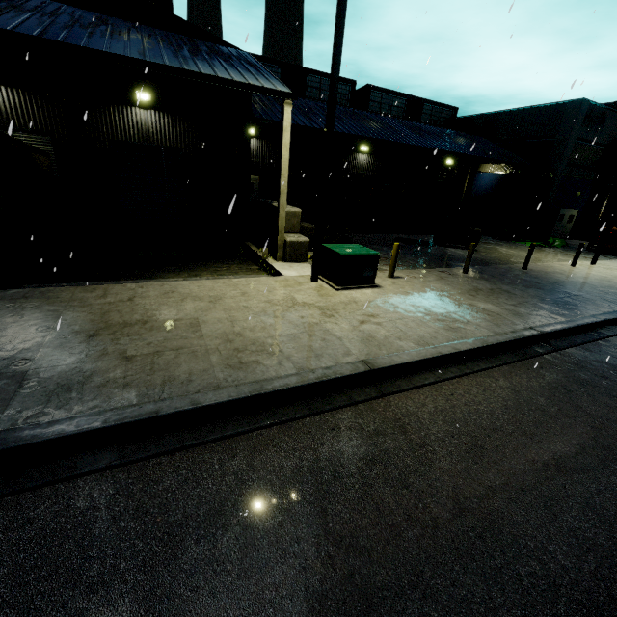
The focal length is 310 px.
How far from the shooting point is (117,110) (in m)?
13.0

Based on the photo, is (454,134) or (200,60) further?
(454,134)

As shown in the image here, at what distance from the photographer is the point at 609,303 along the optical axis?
10281 millimetres

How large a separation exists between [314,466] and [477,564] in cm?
181

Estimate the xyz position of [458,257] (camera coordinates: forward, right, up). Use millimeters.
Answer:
(15875, 7714, 2604)

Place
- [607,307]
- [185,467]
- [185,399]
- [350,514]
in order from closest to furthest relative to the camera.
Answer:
[350,514], [185,467], [185,399], [607,307]

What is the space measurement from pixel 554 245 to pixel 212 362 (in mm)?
27674

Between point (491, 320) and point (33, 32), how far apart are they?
529 inches

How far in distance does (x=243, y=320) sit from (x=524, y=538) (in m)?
5.44

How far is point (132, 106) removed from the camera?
1321 cm

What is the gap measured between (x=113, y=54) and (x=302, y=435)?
408 inches

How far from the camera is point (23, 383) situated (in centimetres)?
425

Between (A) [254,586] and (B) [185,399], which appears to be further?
(B) [185,399]

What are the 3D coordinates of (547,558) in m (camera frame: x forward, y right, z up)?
(3.01, 2.33, -2.44)

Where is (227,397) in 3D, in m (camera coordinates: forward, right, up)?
(4.30, -1.14, -1.24)

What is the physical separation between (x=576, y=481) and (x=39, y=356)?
7784 millimetres

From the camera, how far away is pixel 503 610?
2.60 m

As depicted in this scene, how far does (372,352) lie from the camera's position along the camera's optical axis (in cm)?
588

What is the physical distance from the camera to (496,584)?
2.77 meters

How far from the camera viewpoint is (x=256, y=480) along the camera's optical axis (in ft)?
11.5

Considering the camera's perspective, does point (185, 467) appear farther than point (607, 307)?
No

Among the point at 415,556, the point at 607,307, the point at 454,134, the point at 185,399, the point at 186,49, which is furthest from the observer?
the point at 454,134

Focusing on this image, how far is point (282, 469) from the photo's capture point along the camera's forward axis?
367 centimetres
